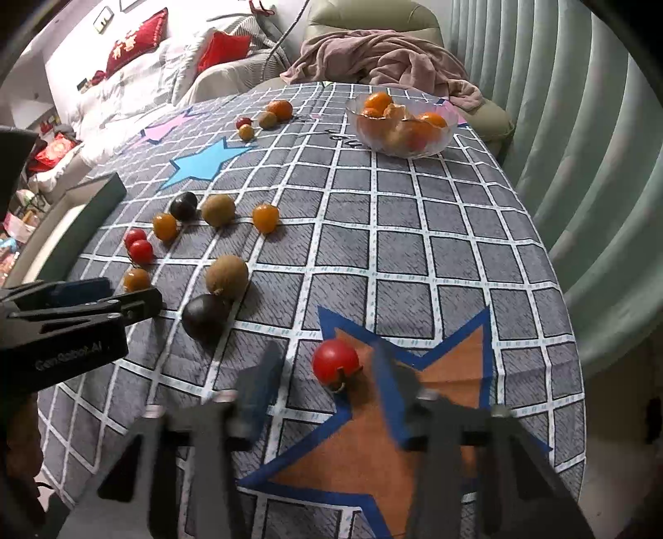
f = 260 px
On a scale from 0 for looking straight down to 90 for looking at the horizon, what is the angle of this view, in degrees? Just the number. 37
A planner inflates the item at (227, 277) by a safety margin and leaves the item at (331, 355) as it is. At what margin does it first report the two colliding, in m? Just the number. 0.057
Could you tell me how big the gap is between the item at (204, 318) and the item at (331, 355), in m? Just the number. 0.051
